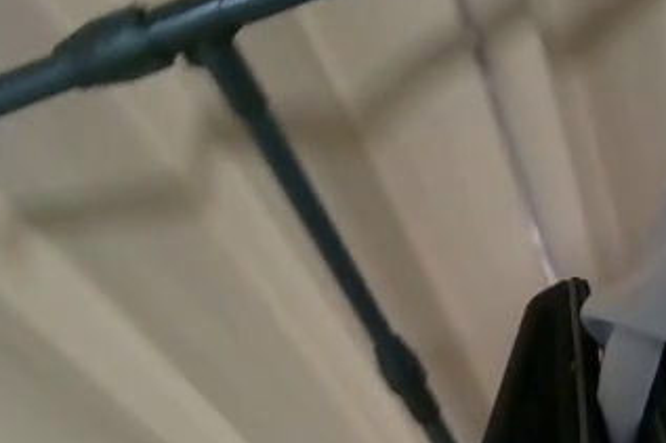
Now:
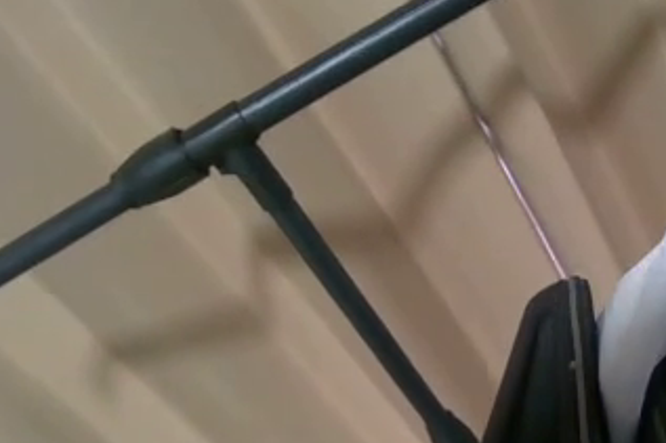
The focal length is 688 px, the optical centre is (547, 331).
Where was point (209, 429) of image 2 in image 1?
[128, 307]
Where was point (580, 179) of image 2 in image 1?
[556, 110]
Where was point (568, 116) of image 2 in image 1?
[554, 46]
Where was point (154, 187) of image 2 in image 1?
[107, 69]
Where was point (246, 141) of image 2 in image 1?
[223, 37]
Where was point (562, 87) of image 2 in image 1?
[552, 16]
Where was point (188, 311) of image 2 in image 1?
[115, 181]
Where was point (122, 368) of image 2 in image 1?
[37, 236]
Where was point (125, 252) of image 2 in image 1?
[46, 107]
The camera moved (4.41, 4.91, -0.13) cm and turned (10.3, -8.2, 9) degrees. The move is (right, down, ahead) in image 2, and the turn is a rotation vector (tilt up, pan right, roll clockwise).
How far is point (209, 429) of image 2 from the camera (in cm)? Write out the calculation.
Match in image 1: (128, 307)
Lens distortion: small
Corrected for the turn = (128, 307) rotated by (-10.3, 8.2, -9) degrees = (258, 484)
Disparity in y = 484 - 429 = 55 px
Pixels from centre = 484 - 331 = 153 px
Depth = (focal length · move down - pixels from centre · move ahead) / disparity = (688 · 4.91 - 153 · (-0.13)) / 55 = (3378.08 - (-19.89)) / 55 = 3397.97 / 55 = 61.8 cm
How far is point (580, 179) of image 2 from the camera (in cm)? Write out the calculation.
Match in image 1: (556, 110)
Lens distortion: small
Corrected for the turn = (556, 110) rotated by (-10.3, 8.2, -9) degrees = (629, 232)
Disparity in y = 232 - 179 = 53 px
Pixels from centre = 232 - 331 = -99 px
Depth = (focal length · move down - pixels from centre · move ahead) / disparity = (688 · 4.91 - (-99) · (-0.13)) / 53 = (3378.08 - 12.87) / 53 = 3365.21 / 53 = 63.5 cm
